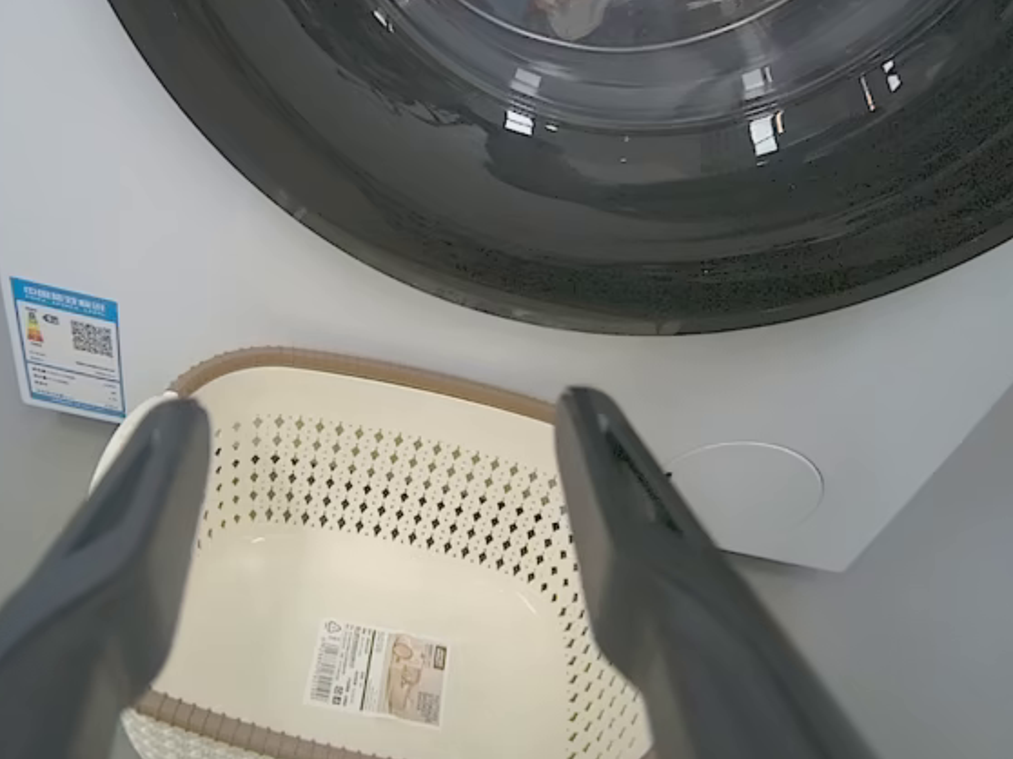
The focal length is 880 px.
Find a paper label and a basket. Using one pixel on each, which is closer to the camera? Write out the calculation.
Paper label: pixel (382, 670), depth ≈ 50.0 cm
Basket: pixel (382, 543), depth ≈ 56.5 cm
Depths: 50.0 < 56.5
Closer to the camera: paper label
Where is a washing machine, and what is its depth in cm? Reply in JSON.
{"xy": [632, 13], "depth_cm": 38.8}
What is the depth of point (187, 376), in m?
0.471
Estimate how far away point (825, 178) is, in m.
0.380
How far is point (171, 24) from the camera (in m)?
0.373
